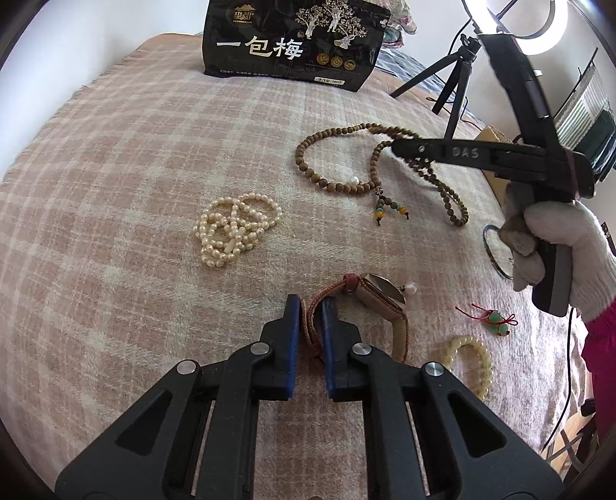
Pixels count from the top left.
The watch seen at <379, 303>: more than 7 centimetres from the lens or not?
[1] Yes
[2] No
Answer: [1]
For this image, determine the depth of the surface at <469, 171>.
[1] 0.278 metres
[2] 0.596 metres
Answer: [1]
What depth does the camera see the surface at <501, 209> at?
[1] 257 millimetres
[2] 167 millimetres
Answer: [1]
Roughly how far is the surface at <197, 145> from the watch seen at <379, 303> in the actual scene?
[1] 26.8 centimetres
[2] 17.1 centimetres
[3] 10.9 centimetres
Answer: [2]
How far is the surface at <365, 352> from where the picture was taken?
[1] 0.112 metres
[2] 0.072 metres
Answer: [2]
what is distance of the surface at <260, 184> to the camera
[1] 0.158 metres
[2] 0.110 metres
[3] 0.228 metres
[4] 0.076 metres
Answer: [1]
